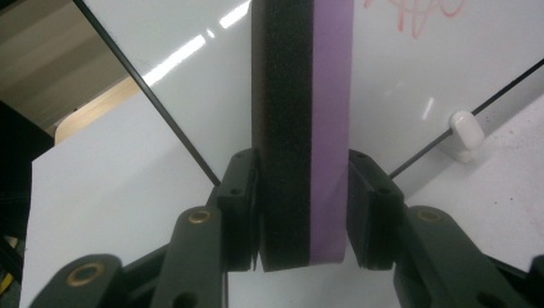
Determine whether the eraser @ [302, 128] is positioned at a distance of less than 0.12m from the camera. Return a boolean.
True
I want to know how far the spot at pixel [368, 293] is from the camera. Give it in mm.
147mm, roughly.
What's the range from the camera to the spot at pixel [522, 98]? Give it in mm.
I'd estimate 176mm.
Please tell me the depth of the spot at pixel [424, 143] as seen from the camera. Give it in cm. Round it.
Close to 15cm.
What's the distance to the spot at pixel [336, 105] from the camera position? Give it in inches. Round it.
Somewhere near 3in.
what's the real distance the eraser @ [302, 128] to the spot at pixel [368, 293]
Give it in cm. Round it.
My estimate is 11cm.
